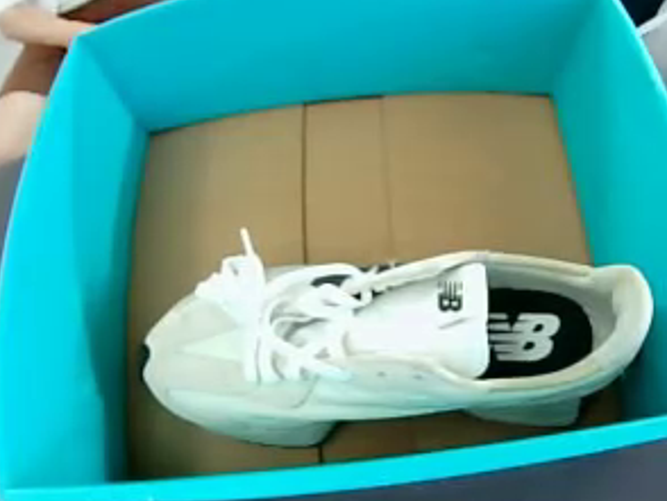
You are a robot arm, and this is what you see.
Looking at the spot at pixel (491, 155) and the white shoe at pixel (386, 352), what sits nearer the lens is the white shoe at pixel (386, 352).
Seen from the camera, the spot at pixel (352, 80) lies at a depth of 37.5cm.
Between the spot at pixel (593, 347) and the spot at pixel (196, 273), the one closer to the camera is the spot at pixel (593, 347).
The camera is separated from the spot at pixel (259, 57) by 34.5cm.
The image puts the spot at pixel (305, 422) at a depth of 24.1cm.
